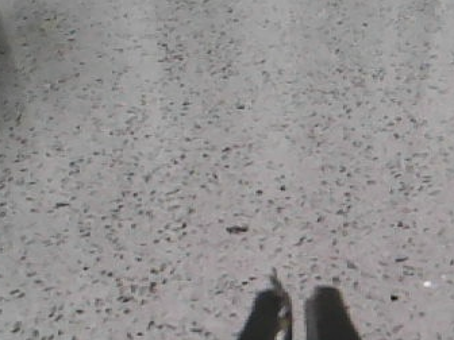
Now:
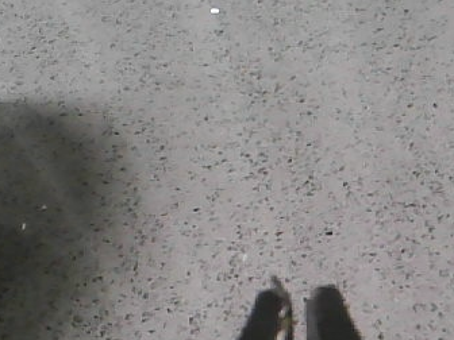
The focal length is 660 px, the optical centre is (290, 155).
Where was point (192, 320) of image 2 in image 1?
[74, 162]
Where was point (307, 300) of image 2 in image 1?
on the gripper
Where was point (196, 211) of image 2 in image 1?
[99, 80]
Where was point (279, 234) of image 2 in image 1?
[186, 103]
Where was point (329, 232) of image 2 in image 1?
[240, 106]
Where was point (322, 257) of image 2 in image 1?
[229, 123]
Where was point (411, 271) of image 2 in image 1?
[322, 139]
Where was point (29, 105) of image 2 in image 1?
out of view
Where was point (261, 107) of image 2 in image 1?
[186, 12]
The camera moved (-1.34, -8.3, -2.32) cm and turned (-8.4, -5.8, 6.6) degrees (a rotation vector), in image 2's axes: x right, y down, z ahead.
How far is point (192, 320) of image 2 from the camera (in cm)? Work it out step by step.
Same point in image 1: (74, 162)
Lens distortion: small
With the camera's turn undone = (74, 162) rotated by (8.4, 5.8, -6.6) degrees = (141, 87)
Parallax in y = 87 - 320 = -233 px
Pixels from centre = 87 - 155 = -68 px
Depth = (focal length * move down - pixels from centre * move ahead) / parallax = (660 * (-8.3) - (-68) * (-2.32)) / (-233) = (-5478 - 157.76) / (-233) = -5635.76 / (-233) = 24.2 cm
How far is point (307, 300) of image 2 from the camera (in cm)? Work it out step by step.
Same point in image 1: it moves with the camera, so can't triangulate
Depth by eye ≈ 10.5 cm
